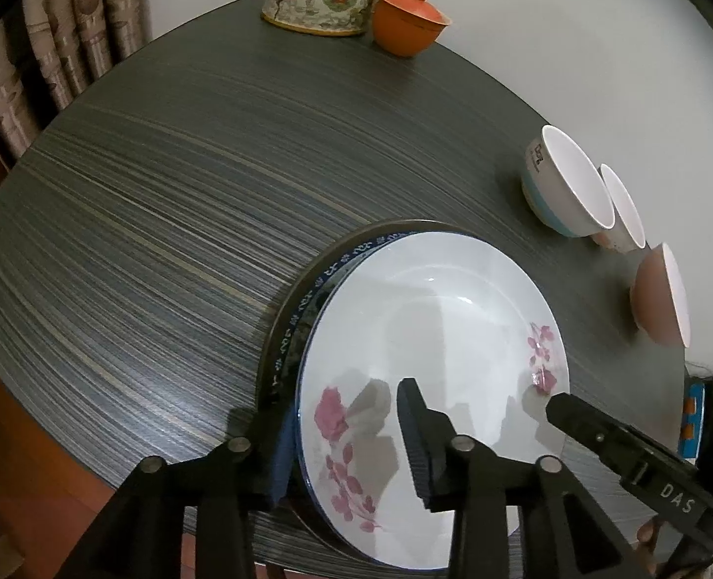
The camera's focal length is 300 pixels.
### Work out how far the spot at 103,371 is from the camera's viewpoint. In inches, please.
3.9in

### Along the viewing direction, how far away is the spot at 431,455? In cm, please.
7.4cm

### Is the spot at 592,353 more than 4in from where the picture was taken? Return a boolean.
true

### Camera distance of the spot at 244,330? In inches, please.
5.0in

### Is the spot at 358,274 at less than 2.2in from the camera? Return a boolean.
false

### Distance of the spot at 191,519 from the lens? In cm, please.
9.0cm

